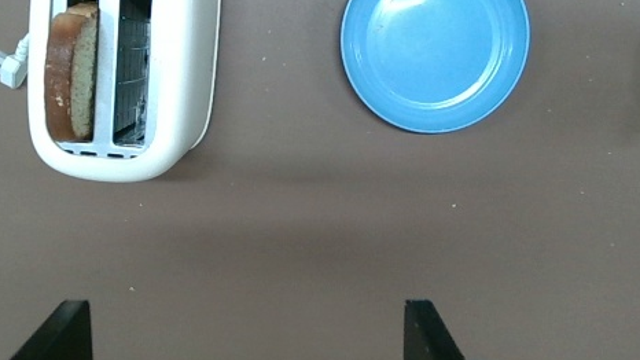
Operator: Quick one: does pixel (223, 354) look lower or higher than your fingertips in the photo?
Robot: lower
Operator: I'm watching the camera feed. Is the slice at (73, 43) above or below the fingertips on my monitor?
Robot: above
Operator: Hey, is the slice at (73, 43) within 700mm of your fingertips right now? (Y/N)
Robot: Y
